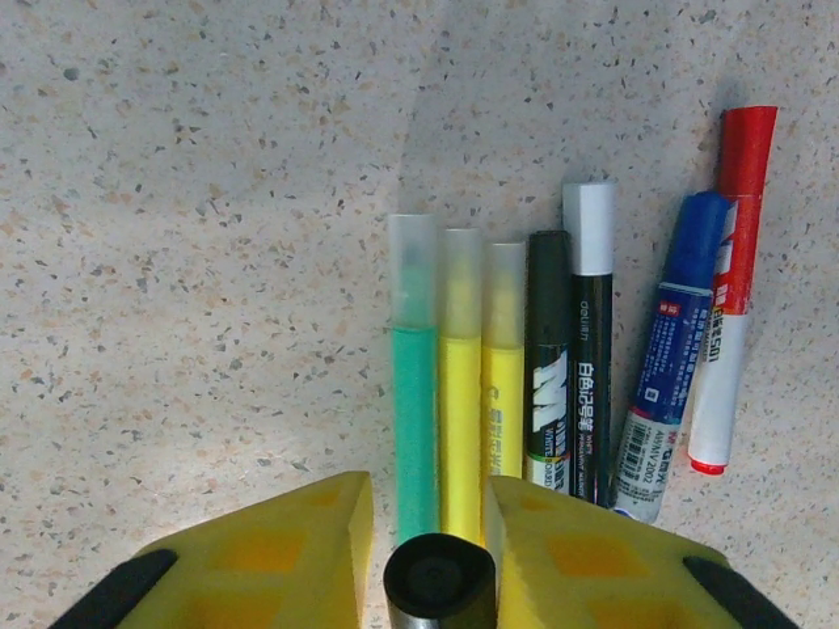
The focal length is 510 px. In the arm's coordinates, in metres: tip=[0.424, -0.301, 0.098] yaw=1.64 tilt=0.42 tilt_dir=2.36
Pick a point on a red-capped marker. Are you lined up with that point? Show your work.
Red-capped marker: pixel (732, 262)
Where the gripper would land: (426, 501)
Offset right in the image ≈ 0.143 m
Offset up in the image ≈ 0.033 m
Image right, in the arm's axes = (cos(yaw), sin(yaw)) = (cos(1.64), sin(1.64)) = (-0.069, 0.998)
Image up, in the arm's axes = (-sin(yaw), cos(yaw)) = (-0.998, -0.069)
Move = offset right · image right + offset up · image up = 0.143 · (-0.069, 0.998) + 0.033 · (-0.998, -0.069) = (-0.043, 0.140) m
New position = tip + move = (0.424, -0.301) + (-0.043, 0.140) = (0.381, -0.161) m
Length of the move = √((-0.043)² + 0.140²) = 0.146 m
Lined up (within 0.02 m)? 0.146 ≥ 0.02, so no
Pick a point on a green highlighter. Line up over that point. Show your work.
Green highlighter: pixel (414, 393)
Where the gripper would land: (426, 501)
Offset right in the image ≈ 0.019 m (measured in the arm's xy plane; from this camera angle, the point appears left of the landing spot)
Offset up in the image ≈ -0.005 m (measured in the arm's xy plane; from this camera angle, the point appears above the landing spot)
Image right, in the arm's axes = (cos(yaw), sin(yaw)) = (cos(1.64), sin(1.64)) = (-0.069, 0.998)
Image up, in the arm's axes = (-sin(yaw), cos(yaw)) = (-0.998, -0.069)
Move = offset right · image right + offset up · image up = 0.019 · (-0.069, 0.998) + (-0.005) · (-0.998, -0.069) = (0.004, 0.019) m
New position = tip + move = (0.424, -0.301) + (0.004, 0.019) = (0.428, -0.282) m
Length of the move = √(0.004² + 0.019²) = 0.019 m
Lined up before moving (within 0.02 m)? 0.019 < 0.02, so yes
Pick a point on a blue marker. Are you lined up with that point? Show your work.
Blue marker: pixel (675, 341)
Where the gripper would land: (426, 501)
Offset right in the image ≈ 0.116 m
Offset up in the image ≈ 0.006 m
Image right, in the arm's axes = (cos(yaw), sin(yaw)) = (cos(1.64), sin(1.64)) = (-0.069, 0.998)
Image up, in the arm's axes = (-sin(yaw), cos(yaw)) = (-0.998, -0.069)
Move = offset right · image right + offset up · image up = 0.116 · (-0.069, 0.998) + 0.006 · (-0.998, -0.069) = (-0.014, 0.115) m
New position = tip + move = (0.424, -0.301) + (-0.014, 0.115) = (0.410, -0.186) m
Length of the move = √((-0.014)² + 0.115²) = 0.116 m
Lined up (within 0.02 m)? 0.116 ≥ 0.02, so no
